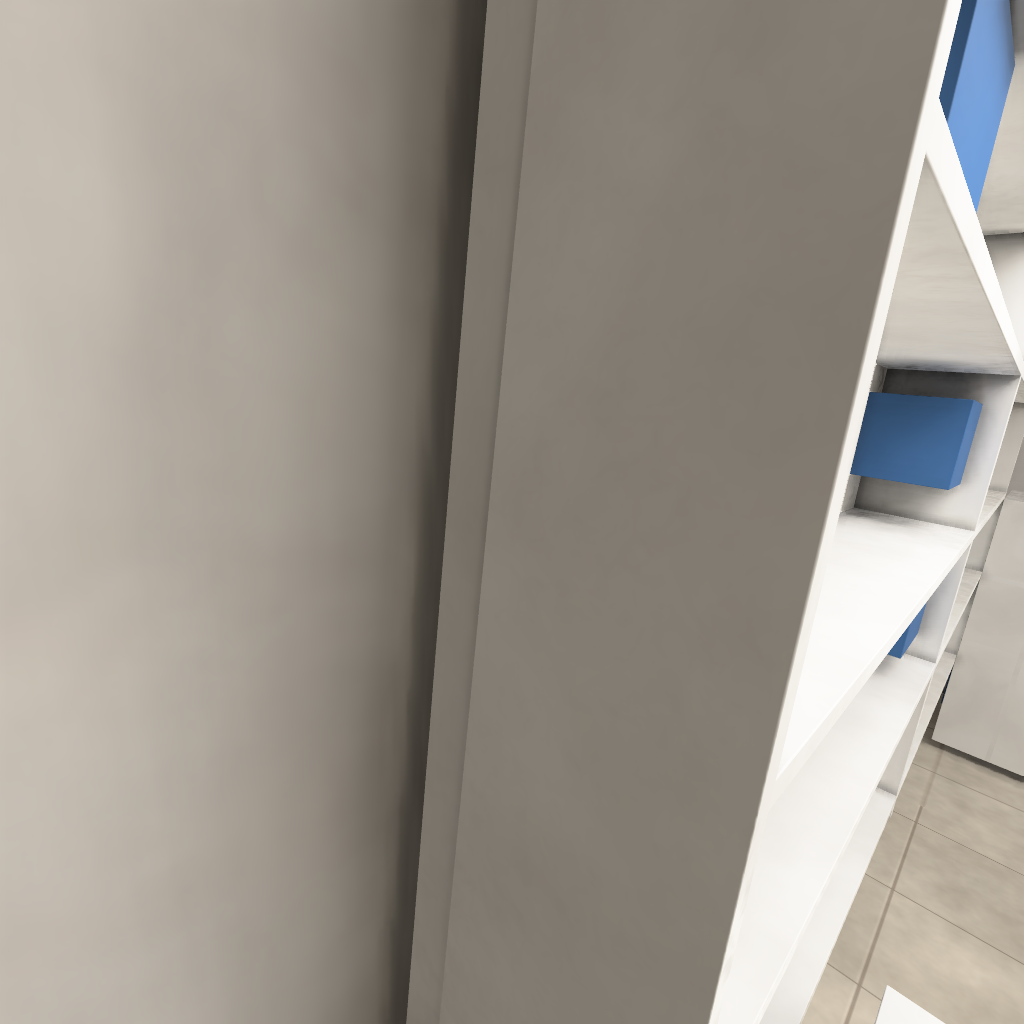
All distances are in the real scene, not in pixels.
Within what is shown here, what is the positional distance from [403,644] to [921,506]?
63.56 inches

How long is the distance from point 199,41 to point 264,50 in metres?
0.052

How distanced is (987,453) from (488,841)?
1.673m

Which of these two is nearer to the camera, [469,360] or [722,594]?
[722,594]

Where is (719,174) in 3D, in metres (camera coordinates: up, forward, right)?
(0.228, 0.381, 0.140)

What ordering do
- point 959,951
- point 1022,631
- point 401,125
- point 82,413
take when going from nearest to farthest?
point 82,413, point 401,125, point 959,951, point 1022,631

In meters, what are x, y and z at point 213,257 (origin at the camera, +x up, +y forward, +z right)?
(0.213, 0.473, -0.250)

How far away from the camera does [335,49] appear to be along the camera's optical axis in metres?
0.506

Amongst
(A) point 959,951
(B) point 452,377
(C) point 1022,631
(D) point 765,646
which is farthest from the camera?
(C) point 1022,631

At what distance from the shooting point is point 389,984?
86.6 centimetres

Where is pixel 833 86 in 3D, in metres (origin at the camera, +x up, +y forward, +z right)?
(0.250, 0.331, 0.189)

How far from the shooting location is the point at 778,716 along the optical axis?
15.25 inches

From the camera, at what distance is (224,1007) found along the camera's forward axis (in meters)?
0.654

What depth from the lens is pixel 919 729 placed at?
2141mm

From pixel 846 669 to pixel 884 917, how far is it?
2.013m

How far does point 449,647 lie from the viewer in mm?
652

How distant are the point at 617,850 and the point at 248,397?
52.3 centimetres

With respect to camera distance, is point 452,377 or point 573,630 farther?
point 452,377

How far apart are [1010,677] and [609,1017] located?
323.2 centimetres

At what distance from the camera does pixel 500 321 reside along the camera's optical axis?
55.0 centimetres

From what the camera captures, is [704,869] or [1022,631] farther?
[1022,631]

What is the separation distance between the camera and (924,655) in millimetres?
1661

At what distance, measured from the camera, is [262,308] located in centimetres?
51.1
